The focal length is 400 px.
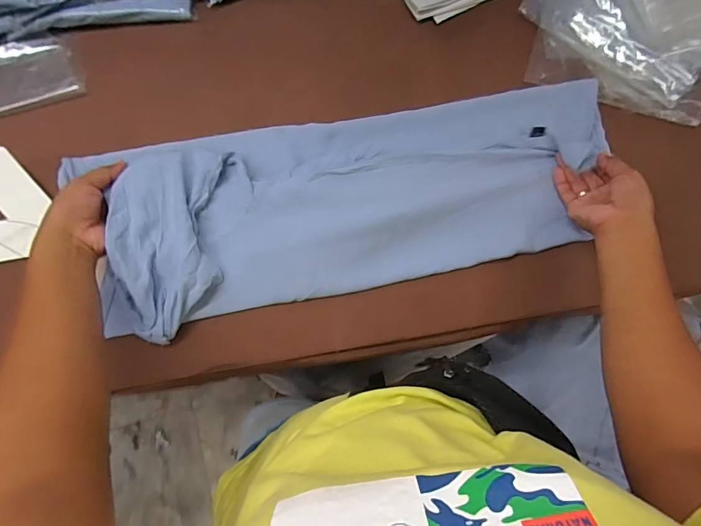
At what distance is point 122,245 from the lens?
1.330 ft

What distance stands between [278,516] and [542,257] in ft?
1.328

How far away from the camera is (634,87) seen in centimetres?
50.3

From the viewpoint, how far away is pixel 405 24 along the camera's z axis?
511 millimetres

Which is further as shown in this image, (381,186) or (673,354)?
(381,186)

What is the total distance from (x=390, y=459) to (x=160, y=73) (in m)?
0.512

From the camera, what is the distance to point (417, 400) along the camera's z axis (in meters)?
0.359

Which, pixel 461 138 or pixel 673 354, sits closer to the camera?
pixel 673 354

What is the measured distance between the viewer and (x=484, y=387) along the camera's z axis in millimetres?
393

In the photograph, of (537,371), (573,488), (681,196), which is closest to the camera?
(573,488)

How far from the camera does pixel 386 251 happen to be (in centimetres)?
46.2

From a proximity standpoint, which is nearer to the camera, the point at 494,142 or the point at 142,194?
the point at 142,194

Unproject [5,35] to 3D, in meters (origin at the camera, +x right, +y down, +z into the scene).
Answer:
(-0.402, -0.265, 0.471)

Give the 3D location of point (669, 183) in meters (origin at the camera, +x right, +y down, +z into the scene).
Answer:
(0.421, -0.105, 0.534)

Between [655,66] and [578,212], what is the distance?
9.46 inches

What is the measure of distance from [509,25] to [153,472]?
1.426 meters

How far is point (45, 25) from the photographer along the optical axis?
47.0 centimetres

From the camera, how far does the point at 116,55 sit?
19.44 inches

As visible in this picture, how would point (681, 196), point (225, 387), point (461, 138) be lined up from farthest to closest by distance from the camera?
1. point (225, 387)
2. point (681, 196)
3. point (461, 138)

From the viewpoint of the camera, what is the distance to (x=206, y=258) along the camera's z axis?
42.7cm

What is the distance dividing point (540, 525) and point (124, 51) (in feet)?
2.006

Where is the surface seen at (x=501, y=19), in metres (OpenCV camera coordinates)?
(0.194, -0.313, 0.520)

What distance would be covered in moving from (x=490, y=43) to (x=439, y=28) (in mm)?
69
